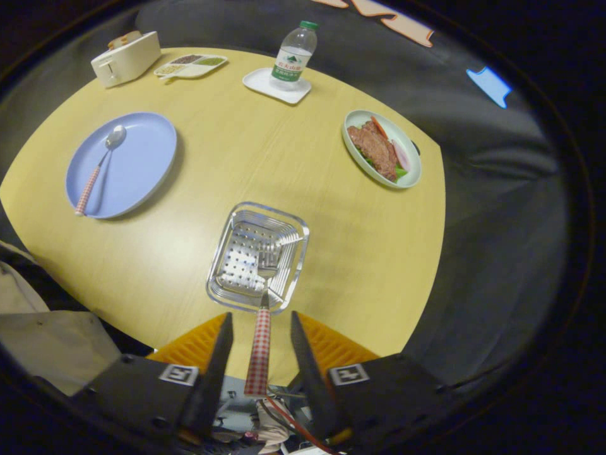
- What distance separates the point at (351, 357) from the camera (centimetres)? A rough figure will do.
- Approximately 8 centimetres.
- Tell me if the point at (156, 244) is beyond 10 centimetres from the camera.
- Yes.
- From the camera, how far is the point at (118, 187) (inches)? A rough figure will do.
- Somewhere near 8 inches.
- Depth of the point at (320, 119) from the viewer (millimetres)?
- Roughly 359 millimetres.
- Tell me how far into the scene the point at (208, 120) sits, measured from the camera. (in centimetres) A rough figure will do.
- Maybe 28 centimetres.
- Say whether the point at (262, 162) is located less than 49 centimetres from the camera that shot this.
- Yes.
